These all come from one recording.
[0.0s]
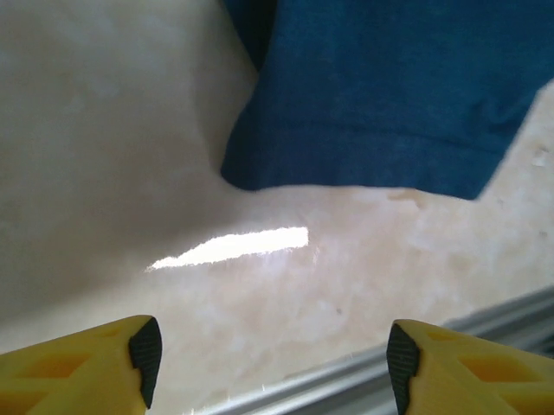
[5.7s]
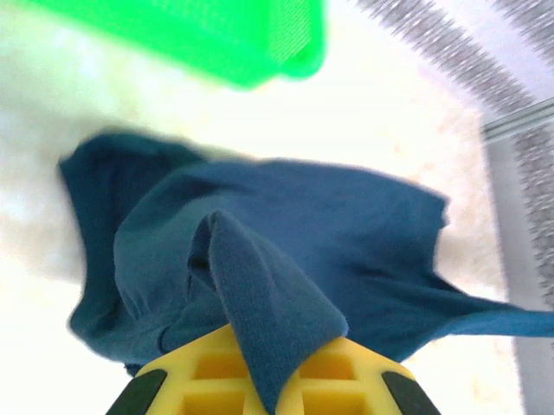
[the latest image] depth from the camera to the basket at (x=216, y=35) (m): 0.298
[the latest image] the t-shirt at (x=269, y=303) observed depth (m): 0.075
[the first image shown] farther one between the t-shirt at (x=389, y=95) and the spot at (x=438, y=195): spot at (x=438, y=195)
